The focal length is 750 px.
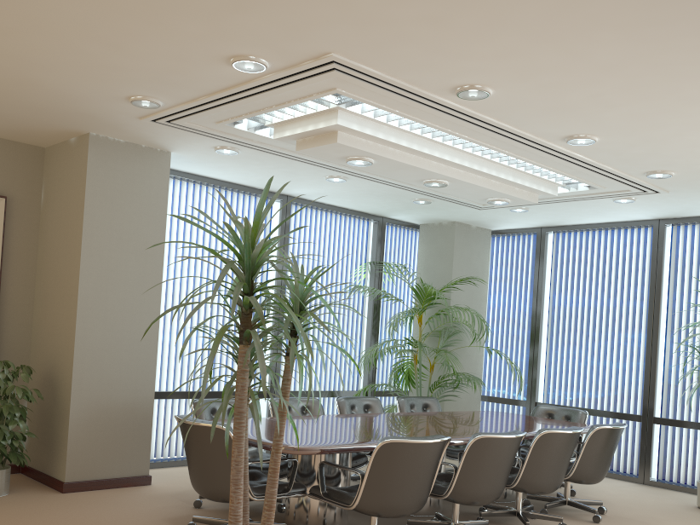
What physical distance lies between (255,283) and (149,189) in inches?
166

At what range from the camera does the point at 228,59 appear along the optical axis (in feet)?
14.7

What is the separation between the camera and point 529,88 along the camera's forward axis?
471 cm

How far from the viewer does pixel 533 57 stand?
4220mm

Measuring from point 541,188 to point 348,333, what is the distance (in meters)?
3.34

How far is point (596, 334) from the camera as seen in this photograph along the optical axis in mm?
9310

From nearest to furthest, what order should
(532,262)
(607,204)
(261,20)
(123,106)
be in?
(261,20) < (123,106) < (607,204) < (532,262)

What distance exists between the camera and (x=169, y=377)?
7653 millimetres

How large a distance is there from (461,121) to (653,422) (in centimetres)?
499

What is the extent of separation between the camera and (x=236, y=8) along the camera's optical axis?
3.80 meters

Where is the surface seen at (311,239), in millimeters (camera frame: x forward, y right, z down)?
(9093, -470, -267)

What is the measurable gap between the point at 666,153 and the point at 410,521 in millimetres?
3450

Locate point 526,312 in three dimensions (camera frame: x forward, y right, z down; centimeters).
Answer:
(1005, 234, 67)

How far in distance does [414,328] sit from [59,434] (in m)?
5.17

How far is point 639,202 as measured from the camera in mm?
7953

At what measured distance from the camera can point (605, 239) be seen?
944cm

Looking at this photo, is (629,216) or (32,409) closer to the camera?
(32,409)

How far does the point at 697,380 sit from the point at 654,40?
5.57 m

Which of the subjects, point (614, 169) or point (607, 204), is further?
point (607, 204)

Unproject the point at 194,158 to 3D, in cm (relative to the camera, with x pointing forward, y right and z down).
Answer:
(710, -146, -98)

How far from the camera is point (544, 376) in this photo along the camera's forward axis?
32.1 feet

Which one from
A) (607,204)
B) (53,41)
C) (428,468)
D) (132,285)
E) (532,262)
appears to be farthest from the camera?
(532,262)

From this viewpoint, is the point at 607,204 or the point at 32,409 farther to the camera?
the point at 607,204
